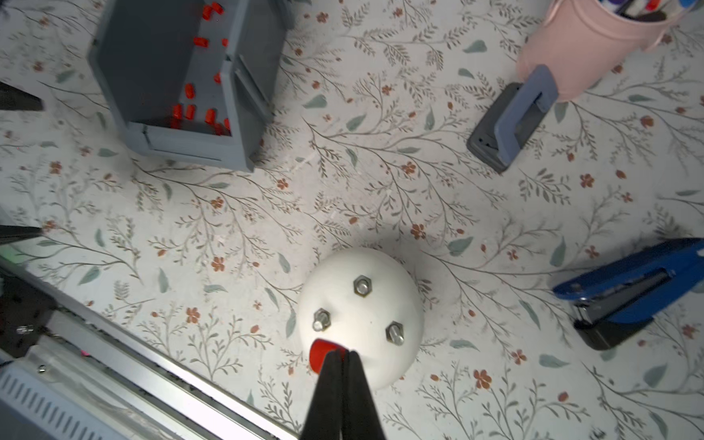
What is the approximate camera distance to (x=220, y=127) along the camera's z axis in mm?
360

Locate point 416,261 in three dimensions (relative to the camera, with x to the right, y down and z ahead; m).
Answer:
(0.075, 0.045, 0.323)

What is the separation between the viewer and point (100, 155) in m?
0.367

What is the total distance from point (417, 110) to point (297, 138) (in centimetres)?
16.3

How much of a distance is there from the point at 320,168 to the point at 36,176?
0.404 meters

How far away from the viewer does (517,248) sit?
12.60 inches

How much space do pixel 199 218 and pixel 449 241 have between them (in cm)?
31.6

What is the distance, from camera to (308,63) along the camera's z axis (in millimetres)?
374

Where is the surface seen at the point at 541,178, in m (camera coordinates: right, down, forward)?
(0.229, -0.048, 0.332)

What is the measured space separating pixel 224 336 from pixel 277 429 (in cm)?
11.4

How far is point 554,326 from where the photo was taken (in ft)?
1.001

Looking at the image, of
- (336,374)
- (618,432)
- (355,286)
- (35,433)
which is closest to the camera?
(336,374)

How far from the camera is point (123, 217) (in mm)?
350

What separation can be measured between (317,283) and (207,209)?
20.8 centimetres

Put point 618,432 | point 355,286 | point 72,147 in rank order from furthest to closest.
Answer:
point 72,147, point 618,432, point 355,286

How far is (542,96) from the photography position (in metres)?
0.308

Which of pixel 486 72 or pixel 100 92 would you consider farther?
pixel 100 92

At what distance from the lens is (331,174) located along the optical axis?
1.134ft

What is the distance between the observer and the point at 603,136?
33.6 centimetres

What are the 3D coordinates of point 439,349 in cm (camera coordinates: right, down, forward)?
(9.7, 13.5, 30.7)

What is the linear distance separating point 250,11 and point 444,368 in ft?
1.342

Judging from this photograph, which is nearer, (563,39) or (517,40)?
(563,39)
